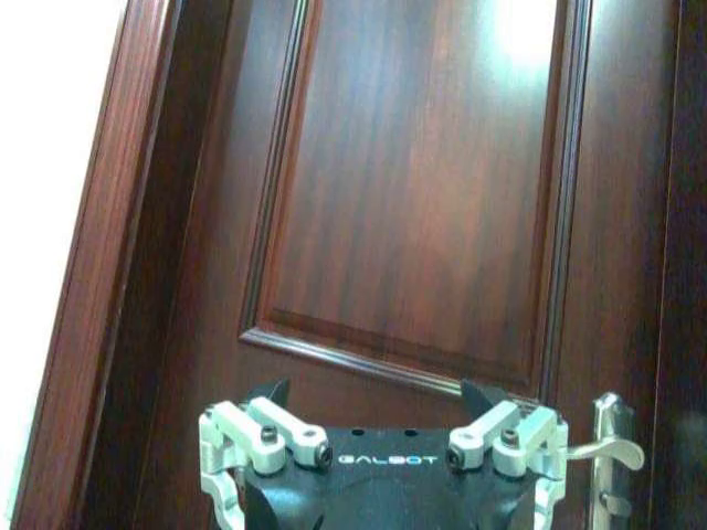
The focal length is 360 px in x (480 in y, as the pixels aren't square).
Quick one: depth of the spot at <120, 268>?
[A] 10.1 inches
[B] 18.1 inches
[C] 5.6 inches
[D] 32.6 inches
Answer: B
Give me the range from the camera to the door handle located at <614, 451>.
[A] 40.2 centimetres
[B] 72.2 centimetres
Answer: A
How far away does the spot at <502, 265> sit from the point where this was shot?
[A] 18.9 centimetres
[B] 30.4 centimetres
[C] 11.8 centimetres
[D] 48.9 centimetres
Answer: D
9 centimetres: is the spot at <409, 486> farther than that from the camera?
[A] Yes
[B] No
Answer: A
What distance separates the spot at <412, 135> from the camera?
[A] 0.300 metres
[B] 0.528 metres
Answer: B
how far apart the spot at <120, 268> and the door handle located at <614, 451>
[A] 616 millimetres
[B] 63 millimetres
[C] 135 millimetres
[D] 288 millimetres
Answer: A
